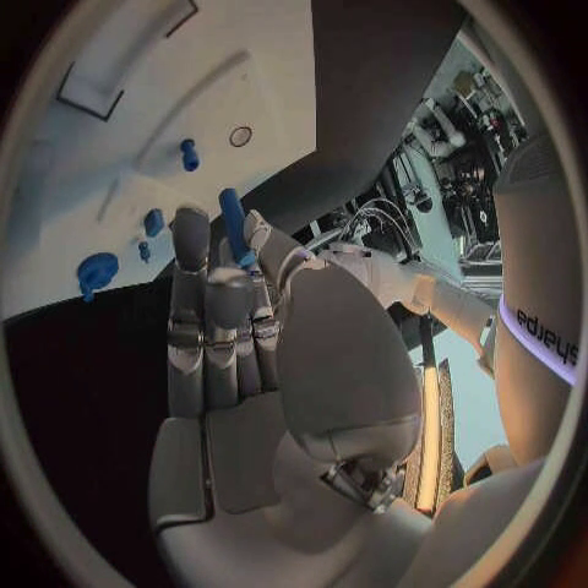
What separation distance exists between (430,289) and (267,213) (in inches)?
17.89

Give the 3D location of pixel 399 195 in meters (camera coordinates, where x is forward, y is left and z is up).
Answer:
(0.510, -0.416, 0.302)

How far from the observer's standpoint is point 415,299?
0.378 meters

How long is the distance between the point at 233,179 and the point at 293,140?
85 millimetres

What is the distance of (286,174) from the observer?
0.241 meters

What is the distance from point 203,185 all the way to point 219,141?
5.5cm

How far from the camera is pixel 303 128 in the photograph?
0.159 meters

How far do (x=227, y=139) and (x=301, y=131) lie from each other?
94 mm

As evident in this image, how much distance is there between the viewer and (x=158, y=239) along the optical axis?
0.188 meters

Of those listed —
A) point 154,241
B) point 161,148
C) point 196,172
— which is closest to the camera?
point 161,148

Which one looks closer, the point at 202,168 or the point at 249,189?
the point at 202,168

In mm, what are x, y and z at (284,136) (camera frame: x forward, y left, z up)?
(160, 7, 147)

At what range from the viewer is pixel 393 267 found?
334 millimetres

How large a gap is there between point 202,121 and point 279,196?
22.3 cm

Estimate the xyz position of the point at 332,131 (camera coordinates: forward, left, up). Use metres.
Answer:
(0.187, -0.059, 0.183)

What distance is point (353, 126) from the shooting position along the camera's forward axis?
0.190 meters

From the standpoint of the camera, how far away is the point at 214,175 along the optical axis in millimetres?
158

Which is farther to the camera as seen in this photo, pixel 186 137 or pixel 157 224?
pixel 157 224

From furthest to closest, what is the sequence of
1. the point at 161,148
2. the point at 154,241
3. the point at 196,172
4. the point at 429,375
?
the point at 429,375 > the point at 154,241 > the point at 196,172 > the point at 161,148

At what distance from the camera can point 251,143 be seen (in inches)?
5.76

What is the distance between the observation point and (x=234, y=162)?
0.517ft

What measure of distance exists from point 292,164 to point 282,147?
4.9 cm

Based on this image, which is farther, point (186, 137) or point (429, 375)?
point (429, 375)
